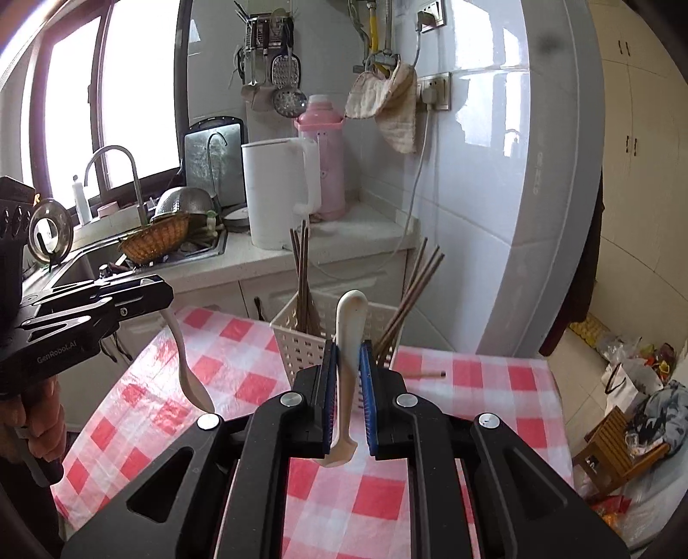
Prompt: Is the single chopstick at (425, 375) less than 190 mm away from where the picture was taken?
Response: nope

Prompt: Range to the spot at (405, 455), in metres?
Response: 0.065 m

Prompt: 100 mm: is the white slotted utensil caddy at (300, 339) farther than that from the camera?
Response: yep

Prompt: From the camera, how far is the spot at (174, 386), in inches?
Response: 14.7 in

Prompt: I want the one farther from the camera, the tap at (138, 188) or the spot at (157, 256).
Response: the tap at (138, 188)

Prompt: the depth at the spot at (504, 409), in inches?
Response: 13.1 in

